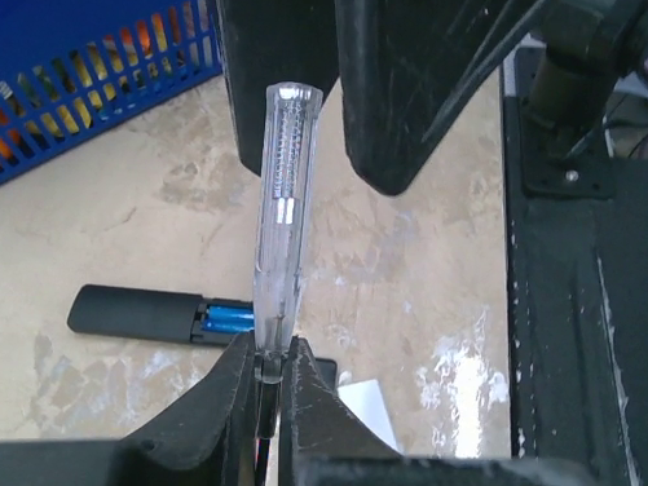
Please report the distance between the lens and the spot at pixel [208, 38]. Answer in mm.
498

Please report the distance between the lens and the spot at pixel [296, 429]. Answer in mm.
81

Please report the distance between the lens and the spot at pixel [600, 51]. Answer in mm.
368

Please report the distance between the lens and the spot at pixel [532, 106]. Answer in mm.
464

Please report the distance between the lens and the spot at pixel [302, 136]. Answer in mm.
115

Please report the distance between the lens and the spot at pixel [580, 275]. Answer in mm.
377

